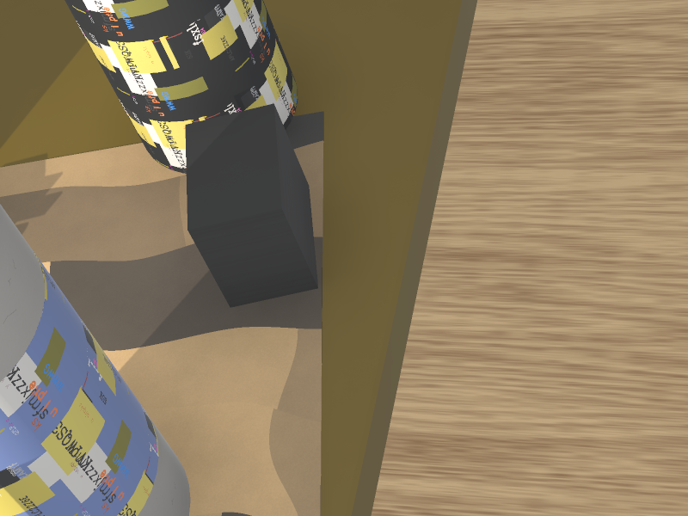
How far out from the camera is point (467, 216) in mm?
1607

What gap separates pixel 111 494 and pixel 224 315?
14.0 centimetres

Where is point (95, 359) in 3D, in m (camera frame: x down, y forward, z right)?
(0.038, 0.547, -0.093)

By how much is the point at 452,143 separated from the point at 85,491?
3.826 feet

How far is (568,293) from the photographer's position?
1514 millimetres

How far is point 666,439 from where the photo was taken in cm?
138.9

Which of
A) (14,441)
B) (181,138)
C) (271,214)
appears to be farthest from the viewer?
(181,138)

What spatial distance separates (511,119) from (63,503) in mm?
1192

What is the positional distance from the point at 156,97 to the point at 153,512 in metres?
0.20

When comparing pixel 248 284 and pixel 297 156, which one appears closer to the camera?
pixel 248 284

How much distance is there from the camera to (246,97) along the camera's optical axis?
70.1 centimetres

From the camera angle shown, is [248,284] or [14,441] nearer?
[14,441]

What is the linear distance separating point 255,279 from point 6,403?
0.19m

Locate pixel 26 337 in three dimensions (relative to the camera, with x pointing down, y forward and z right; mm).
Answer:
(27, 495, -107)

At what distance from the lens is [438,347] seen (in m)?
1.51

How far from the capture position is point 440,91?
73.5cm

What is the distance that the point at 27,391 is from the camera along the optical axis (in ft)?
1.65

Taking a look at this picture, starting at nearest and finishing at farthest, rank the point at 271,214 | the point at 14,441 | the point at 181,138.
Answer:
the point at 14,441
the point at 271,214
the point at 181,138

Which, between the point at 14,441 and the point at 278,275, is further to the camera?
the point at 278,275

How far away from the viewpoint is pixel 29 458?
52.0 cm

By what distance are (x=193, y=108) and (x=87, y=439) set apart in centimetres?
20.7

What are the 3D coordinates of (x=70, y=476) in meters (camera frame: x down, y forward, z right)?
(0.081, 0.540, -0.101)

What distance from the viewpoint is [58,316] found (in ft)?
1.70
